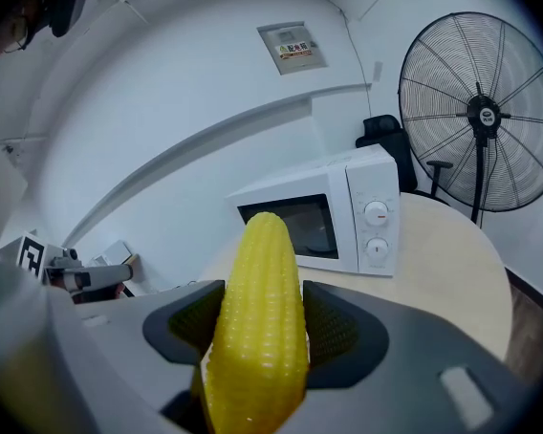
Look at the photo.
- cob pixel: 260,327
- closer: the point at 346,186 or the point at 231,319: The point at 231,319.
